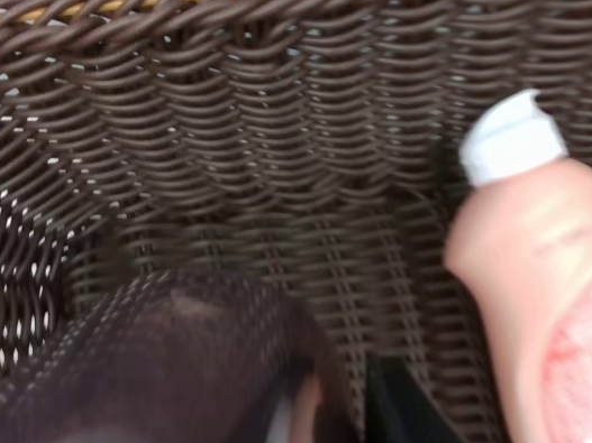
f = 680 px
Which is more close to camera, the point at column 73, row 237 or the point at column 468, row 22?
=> Out of the point at column 73, row 237 and the point at column 468, row 22, closest to the camera is the point at column 468, row 22.
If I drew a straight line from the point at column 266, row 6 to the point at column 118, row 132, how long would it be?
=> The direct distance between the point at column 266, row 6 and the point at column 118, row 132 works out to 2.6 inches.
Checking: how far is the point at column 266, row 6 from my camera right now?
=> From the look of it, the point at column 266, row 6 is 6.8 inches from the camera.
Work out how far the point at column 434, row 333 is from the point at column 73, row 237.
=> The point at column 434, row 333 and the point at column 73, row 237 sit about 5.3 inches from each other.
